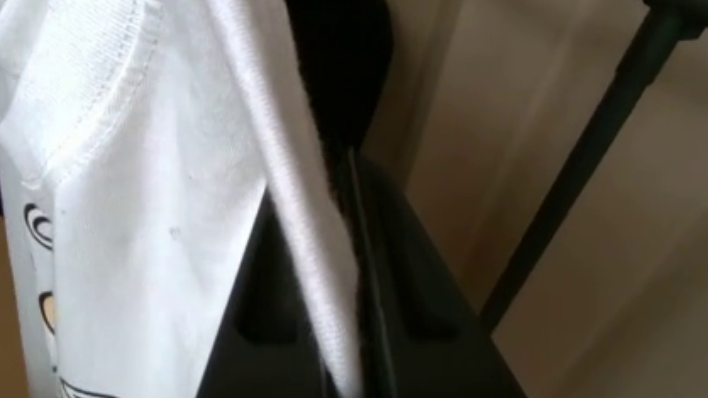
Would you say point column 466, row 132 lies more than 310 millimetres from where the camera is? Yes.
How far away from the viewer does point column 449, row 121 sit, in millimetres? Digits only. 726
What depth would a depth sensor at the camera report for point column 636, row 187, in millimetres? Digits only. 629
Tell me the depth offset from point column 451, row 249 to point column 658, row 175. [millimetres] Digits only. -247
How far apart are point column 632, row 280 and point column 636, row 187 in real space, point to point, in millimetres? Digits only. 133
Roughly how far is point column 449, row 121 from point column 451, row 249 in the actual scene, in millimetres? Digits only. 222
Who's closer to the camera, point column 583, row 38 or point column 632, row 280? point column 583, row 38
